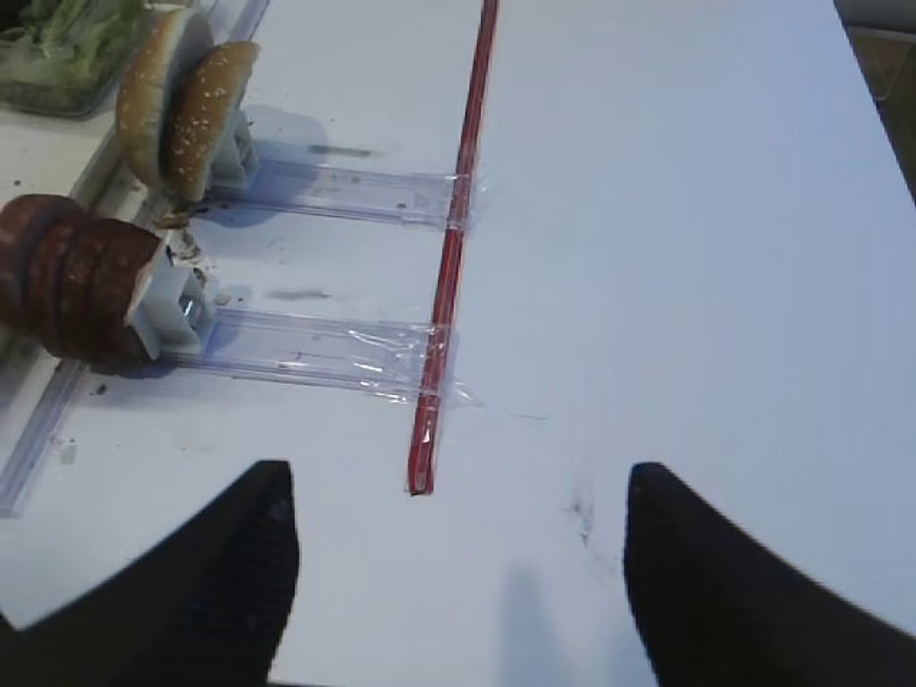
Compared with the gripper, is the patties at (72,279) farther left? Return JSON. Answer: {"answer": true}
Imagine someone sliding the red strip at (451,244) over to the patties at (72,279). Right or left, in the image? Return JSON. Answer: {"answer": "left"}
